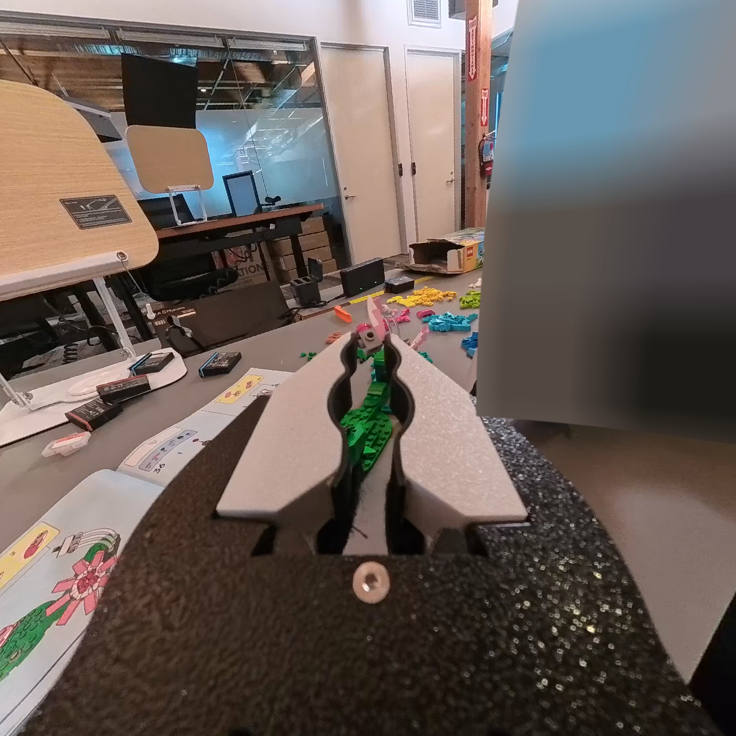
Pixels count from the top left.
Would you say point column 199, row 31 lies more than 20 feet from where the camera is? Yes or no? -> No
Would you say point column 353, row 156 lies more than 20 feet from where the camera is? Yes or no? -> No
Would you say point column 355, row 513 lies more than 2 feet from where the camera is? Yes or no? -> No
